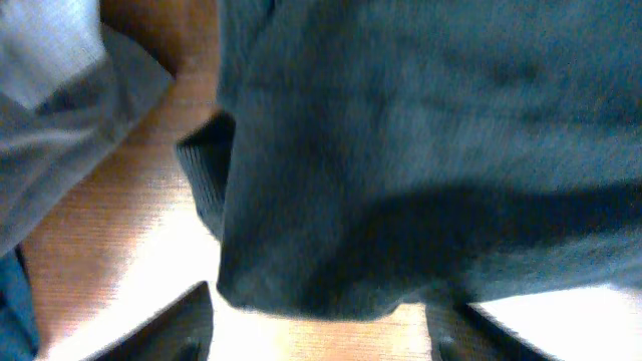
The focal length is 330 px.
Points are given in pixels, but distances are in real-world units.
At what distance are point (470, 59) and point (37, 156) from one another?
0.101 m

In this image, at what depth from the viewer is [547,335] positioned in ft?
0.395

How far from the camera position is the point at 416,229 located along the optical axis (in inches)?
3.36

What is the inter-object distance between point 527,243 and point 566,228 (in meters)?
0.011

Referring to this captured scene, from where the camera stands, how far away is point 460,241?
3.30 inches

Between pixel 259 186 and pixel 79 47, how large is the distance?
52 millimetres

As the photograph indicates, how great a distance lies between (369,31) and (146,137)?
8.1 centimetres

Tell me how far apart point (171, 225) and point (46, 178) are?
0.146 ft

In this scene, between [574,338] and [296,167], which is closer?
[296,167]

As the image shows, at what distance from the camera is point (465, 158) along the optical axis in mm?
82

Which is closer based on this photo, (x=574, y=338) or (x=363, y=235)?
(x=363, y=235)

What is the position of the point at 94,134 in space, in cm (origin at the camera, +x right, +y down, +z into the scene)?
(-5.9, -1.2, 8.4)

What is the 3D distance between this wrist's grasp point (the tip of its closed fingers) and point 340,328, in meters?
0.041

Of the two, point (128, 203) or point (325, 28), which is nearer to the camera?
point (325, 28)

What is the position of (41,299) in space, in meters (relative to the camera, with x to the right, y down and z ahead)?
(-0.118, 0.050, 0.136)

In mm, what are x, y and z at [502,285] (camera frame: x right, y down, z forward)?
(48, 28, 87)

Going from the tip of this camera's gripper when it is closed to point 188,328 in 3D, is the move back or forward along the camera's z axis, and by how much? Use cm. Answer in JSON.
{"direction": "back", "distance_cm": 2.3}

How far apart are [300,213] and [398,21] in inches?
2.12

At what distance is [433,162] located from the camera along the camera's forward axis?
3.27 inches

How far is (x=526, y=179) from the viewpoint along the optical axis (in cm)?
8.3

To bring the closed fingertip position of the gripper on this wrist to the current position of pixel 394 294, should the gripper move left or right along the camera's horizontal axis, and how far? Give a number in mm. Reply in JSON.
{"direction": "right", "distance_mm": 20}

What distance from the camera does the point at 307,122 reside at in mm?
82

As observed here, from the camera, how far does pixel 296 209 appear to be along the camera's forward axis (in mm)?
84

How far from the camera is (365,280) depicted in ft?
0.281

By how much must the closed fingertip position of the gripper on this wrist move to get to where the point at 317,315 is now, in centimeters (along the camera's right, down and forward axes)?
(0.0, 0.3, -0.6)
